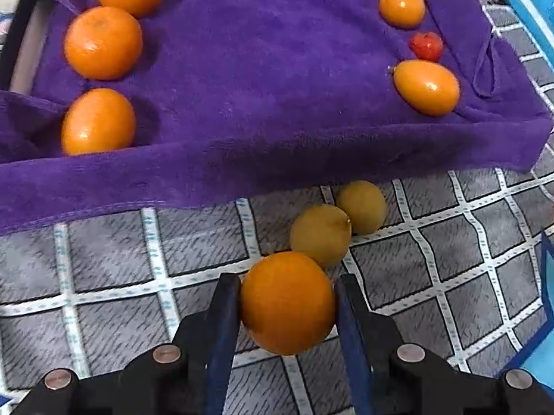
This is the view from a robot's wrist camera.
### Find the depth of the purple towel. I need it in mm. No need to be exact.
about 193 mm

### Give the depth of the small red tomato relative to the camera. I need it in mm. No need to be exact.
about 220 mm

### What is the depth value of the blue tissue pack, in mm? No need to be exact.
about 280 mm

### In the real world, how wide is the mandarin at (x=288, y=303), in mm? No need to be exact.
about 29 mm

